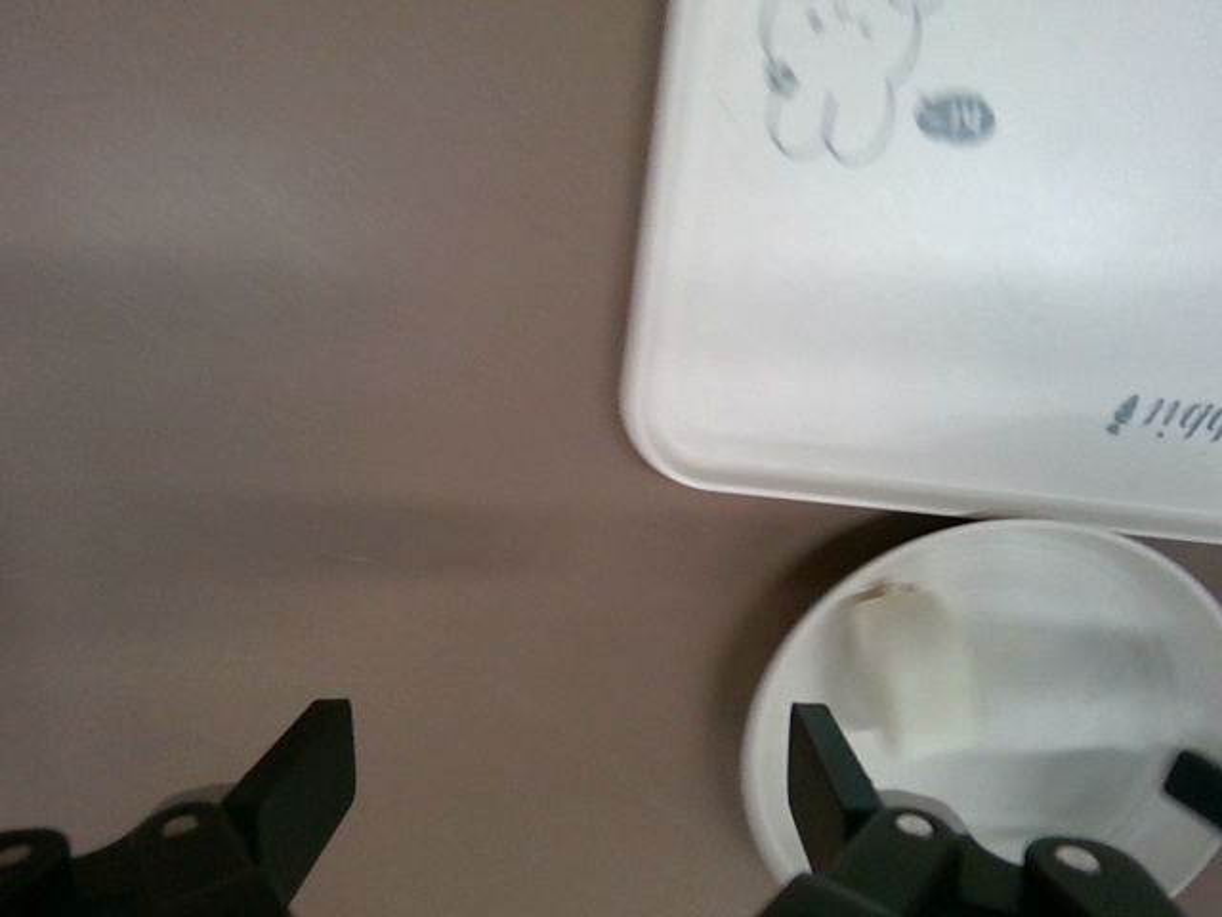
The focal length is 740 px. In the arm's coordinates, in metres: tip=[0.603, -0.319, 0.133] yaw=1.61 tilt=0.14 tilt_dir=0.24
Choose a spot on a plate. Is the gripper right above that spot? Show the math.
Plate: pixel (1072, 633)
Going straight down, the gripper lands at: (581, 549)
Offset right in the picture: about 0.201 m
Offset up in the picture: about -0.041 m
Picture right, in the arm's axes = (cos(yaw), sin(yaw)) = (cos(1.61), sin(1.61)) = (-0.039, 0.999)
Picture up, in the arm's axes = (-sin(yaw), cos(yaw)) = (-0.999, -0.039)
Move = offset right * picture right + offset up * picture up = 0.201 * (-0.039, 0.999) + (-0.041) * (-0.999, -0.039) = (0.033, 0.202) m
Goal = tip + move = (0.603, -0.319) + (0.033, 0.202) = (0.636, -0.117) m
Length of the move = sqrt(0.033^2 + 0.202^2) = 0.205 m
Lined up (within 0.02 m)? 0.205 >= 0.02, so no
